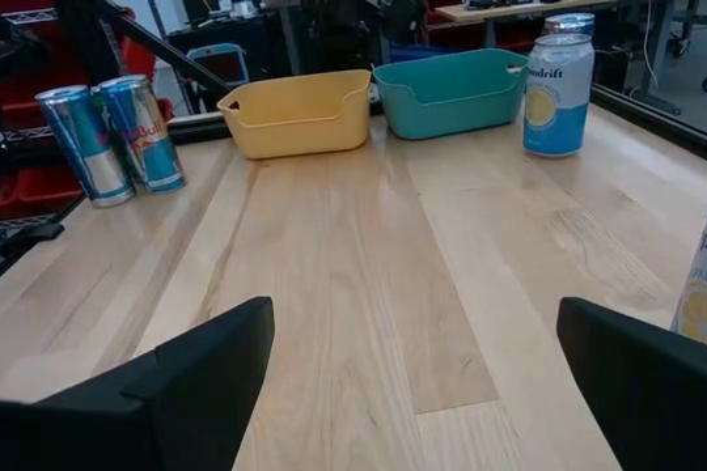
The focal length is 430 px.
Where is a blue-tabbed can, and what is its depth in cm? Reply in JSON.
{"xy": [127, 90], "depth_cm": 46.9}
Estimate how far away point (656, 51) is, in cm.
257.2
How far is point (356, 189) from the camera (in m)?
0.474
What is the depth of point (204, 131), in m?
0.685
